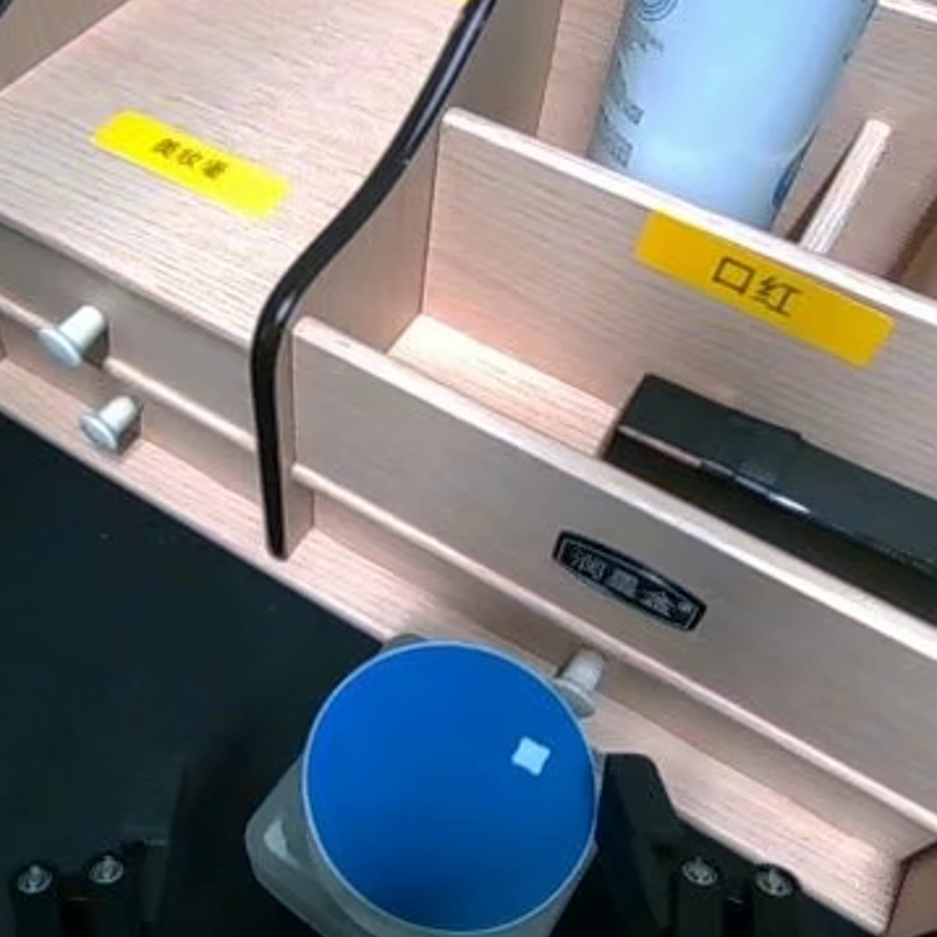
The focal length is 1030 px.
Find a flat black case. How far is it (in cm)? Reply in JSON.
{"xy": [799, 488], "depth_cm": 21.2}
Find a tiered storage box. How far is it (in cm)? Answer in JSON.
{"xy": [299, 69], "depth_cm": 26.2}
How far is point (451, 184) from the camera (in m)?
0.227
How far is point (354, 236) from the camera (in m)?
0.207
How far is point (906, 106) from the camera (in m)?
0.219
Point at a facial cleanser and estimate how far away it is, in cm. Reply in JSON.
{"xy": [762, 17], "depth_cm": 17.5}
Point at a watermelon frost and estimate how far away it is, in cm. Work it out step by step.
Location: (448, 786)
Edge pixels: (309, 733), (569, 895)
Apparent span = sqrt((569 - 309)**2 + (895 - 733)**2) = 306 px
True span ~ 5.3 cm
Depth = focal length * true span / apparent span = 1030 * 5.3 / 306 = 17.8 cm
